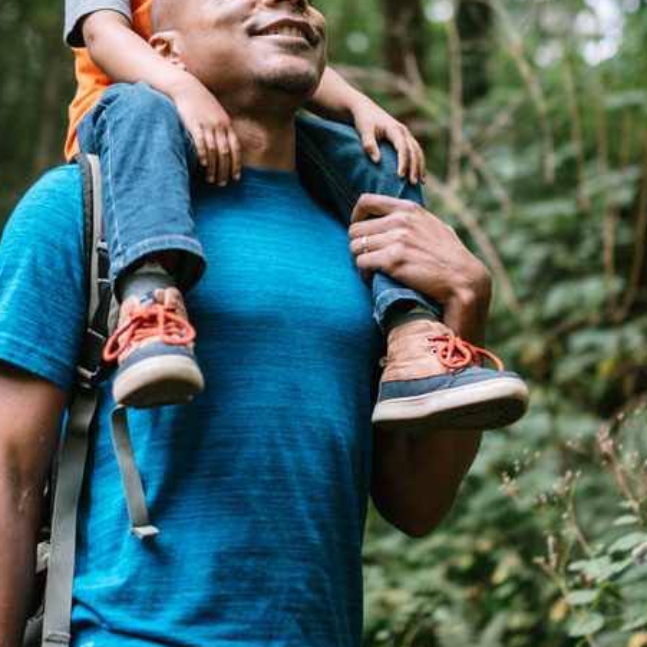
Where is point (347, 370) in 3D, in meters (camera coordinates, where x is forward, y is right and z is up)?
(1.95, 0.04, -0.08)

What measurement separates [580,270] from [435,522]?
14.5 feet

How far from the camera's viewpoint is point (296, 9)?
209 cm

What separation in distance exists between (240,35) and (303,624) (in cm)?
102

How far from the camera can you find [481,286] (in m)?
2.11

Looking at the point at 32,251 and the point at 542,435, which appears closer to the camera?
the point at 32,251

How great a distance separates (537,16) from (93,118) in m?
4.85

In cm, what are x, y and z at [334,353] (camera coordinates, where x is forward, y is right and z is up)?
(193, 2, -5)

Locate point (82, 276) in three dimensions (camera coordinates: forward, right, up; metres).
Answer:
(1.88, -0.39, 0.08)

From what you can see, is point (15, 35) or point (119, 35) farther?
point (15, 35)

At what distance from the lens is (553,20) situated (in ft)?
23.1

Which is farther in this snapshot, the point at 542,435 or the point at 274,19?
the point at 542,435

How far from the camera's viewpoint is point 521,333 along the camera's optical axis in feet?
19.1

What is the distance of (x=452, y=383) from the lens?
1.87m

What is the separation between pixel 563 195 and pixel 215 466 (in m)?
5.08

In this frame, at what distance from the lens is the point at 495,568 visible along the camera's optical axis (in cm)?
520

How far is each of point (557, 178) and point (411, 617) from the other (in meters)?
2.95

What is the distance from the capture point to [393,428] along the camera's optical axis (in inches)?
74.3

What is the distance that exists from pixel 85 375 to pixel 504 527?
12.2 feet

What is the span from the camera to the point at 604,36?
5.97 m

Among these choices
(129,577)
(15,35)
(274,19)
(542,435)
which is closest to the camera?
(129,577)

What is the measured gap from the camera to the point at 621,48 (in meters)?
7.24

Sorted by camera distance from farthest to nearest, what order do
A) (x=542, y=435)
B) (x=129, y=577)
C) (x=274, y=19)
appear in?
(x=542, y=435) → (x=274, y=19) → (x=129, y=577)
